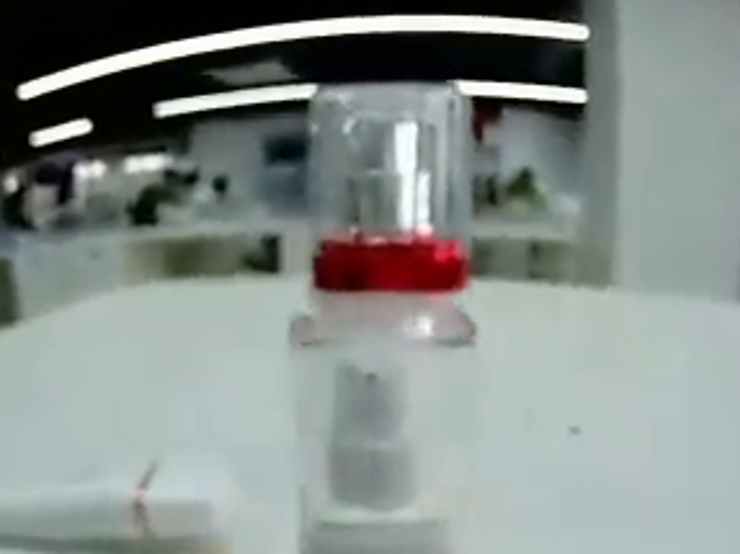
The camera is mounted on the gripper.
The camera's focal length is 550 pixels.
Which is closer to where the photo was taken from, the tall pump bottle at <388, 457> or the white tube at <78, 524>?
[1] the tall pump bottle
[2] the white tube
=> 1
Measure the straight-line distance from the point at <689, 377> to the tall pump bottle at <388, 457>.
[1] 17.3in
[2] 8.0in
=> 1
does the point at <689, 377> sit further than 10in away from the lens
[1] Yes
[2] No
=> 1
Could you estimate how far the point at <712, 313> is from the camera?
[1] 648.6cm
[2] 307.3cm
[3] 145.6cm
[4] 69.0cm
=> 4
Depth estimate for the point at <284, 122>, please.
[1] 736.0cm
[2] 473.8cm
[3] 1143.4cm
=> 2
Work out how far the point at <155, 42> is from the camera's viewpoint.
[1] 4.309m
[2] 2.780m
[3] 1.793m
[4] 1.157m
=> 1
